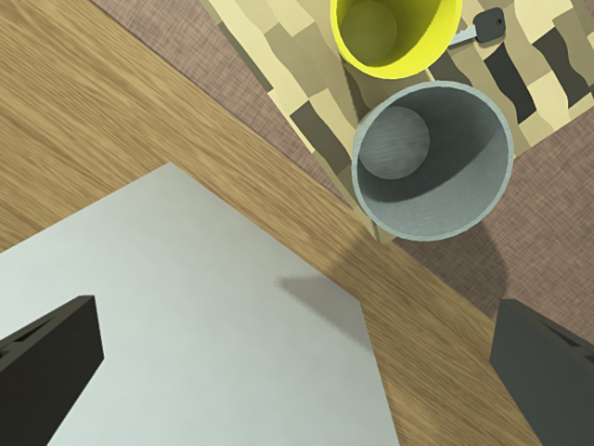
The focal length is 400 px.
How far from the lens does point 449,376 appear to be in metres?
1.427

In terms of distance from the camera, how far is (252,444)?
546 millimetres

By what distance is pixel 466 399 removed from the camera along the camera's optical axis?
4.779 feet

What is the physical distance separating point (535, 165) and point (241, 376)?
51.2 centimetres

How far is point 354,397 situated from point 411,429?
2.804 ft

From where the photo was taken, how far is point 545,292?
1.213 ft

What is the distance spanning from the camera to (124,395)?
476mm

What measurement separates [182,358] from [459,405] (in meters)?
1.253

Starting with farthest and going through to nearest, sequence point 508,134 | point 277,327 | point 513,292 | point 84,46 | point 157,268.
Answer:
point 84,46
point 277,327
point 157,268
point 513,292
point 508,134

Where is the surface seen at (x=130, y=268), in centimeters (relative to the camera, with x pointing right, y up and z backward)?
(-27.8, -7.7, -67.0)

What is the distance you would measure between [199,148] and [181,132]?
6.6 centimetres

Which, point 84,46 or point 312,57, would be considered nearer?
point 312,57

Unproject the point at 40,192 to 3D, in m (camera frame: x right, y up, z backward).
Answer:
(-0.784, 0.092, -1.230)

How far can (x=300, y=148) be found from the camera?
1.085 ft

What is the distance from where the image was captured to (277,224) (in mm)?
1255

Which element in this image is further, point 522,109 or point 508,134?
point 522,109

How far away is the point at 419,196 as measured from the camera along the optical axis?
294mm
